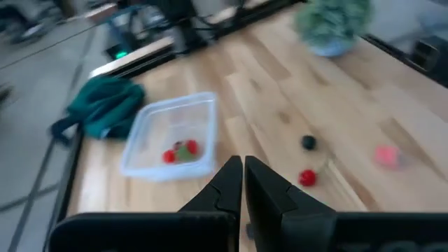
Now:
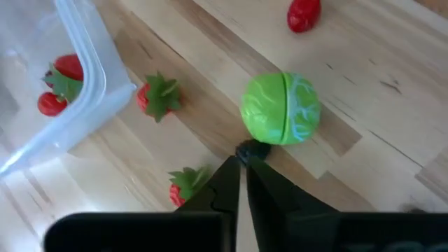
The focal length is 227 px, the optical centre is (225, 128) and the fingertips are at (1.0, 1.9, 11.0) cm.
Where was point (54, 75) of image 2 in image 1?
[181, 146]
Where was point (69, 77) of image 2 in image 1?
[189, 151]
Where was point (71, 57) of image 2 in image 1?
[195, 143]
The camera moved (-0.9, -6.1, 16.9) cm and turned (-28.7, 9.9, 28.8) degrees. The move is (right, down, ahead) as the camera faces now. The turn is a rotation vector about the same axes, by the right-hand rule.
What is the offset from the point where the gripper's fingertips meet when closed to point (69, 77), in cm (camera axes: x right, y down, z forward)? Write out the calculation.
In image 1: (189, 151)
Lens distortion: small
With the camera's turn undone = (189, 151) rotated by (28.7, -9.9, -28.8) degrees = (132, 63)
Disparity in x = 132 − 69 = 63 px
Pixels from centre = 132 − 225 = -93 px
Depth = (focal length × move right − pixels from centre × move ahead) ÷ disparity = (227 × (-0.9) − (-93) × 16.9) ÷ 63 = (-204.3 − (-1571.7)) ÷ 63 = 1367.4 ÷ 63 = 21.7 cm
Right of the camera ≈ -15.1 cm
Down from the camera ≈ -4.9 cm
From the fingertips = (right, down, depth) − fingertips = (-15.1, -4.9, 21.7) − (1.0, 1.9, 11.0) = (-16.1, -6.8, 10.7) cm
If I closed now, would that point be between the fingertips? no
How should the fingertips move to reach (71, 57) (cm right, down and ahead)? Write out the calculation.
In image 1: (195, 143)
Lens distortion: small
With the camera's turn undone = (195, 143) rotated by (28.7, -9.9, -28.8) degrees = (132, 52)
Disparity in x = 132 − 71 = 61 px
Pixels from centre = 132 − 225 = -93 px
Depth = (focal length × move right − pixels from centre × move ahead) ÷ disparity = (227 × (-0.9) − (-93) × 16.9) ÷ 61 = (-204.3 − (-1571.7)) ÷ 61 = 1367.4 ÷ 61 = 22.4 cm
Right of the camera ≈ -15.4 cm
Down from the camera ≈ -7.1 cm
From the fingertips = (right, down, depth) − fingertips = (-15.4, -7.1, 22.4) − (1.0, 1.9, 11.0) = (-16.4, -9.0, 11.4) cm
If I closed now, would that point be between the fingertips? no
